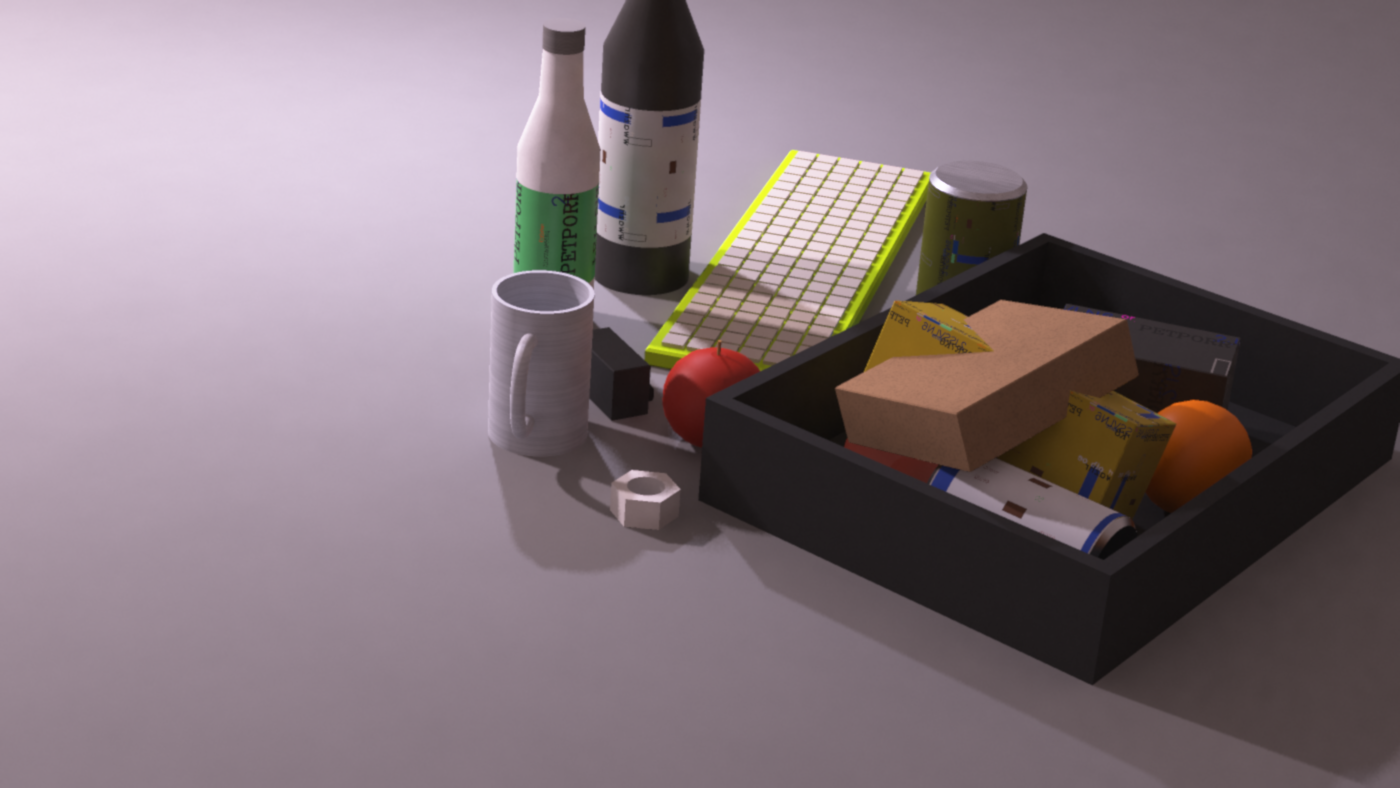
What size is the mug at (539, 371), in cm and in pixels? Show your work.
True size ≈ 12.4 cm
Opposite edges: (535, 455), (544, 271)
Apparent size = √((544 − 535)² + (455 − 271)²) = 184 px
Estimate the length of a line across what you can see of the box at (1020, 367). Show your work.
True size ≈ 17.4 cm
Opposite edges: (869, 447), (1114, 318)
Apparent size = √((1114 − 869)² + (447 − 318)²) = 277 px
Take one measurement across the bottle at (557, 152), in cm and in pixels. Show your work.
True size ≈ 5.9 cm
Opposite edges: (517, 151), (600, 154)
Apparent size = √((600 − 517)² + (154 − 151)²) = 83 px
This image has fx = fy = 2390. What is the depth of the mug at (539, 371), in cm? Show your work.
Depth = focal length × true size ÷ apparent size = 2390 × 12.4 ÷ 184 = 161.1 cm
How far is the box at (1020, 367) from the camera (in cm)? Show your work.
Depth = focal length × true size ÷ apparent size = 2390 × 17.4 ÷ 277 = 150.1 cm
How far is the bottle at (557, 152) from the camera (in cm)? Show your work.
Depth = focal length × true size ÷ apparent size = 2390 × 5.9 ÷ 83 = 169.9 cm
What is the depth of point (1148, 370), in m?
1.622
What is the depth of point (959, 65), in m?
2.369
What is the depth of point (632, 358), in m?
1.648
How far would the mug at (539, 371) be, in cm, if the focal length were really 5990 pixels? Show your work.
Depth = focal length × true size ÷ apparent size = 5990 × 12.4 ÷ 184 = 403.7 cm
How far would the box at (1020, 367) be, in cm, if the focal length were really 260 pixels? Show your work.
Depth = focal length × true size ÷ apparent size = 260 × 17.4 ÷ 277 = 16.3 cm
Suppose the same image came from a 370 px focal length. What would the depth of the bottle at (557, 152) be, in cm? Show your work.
Depth = focal length × true size ÷ apparent size = 370 × 5.9 ÷ 83 = 26.3 cm
